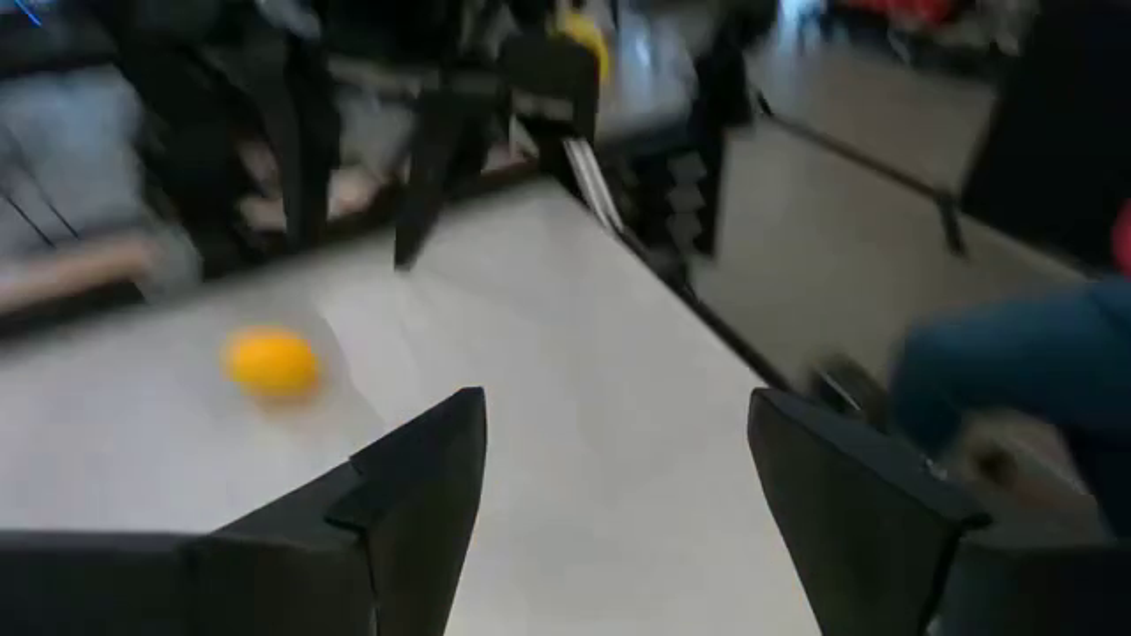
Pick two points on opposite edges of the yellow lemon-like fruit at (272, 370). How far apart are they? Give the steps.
Real span ≈ 5.4 cm
Edges: (272, 327), (272, 398)
Span in pixels = 398 - 327 = 71 px
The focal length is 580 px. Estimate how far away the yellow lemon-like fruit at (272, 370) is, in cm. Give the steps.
Depth = focal length * real span / span in pixels = 580 * 5.4 / 71 = 44.1 cm
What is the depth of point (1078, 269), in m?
1.671
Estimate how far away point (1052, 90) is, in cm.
156.4
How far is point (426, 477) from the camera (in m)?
0.074
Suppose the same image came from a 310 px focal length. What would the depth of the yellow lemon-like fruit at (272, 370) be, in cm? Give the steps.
Depth = focal length * real span / span in pixels = 310 * 5.4 / 71 = 23.6 cm
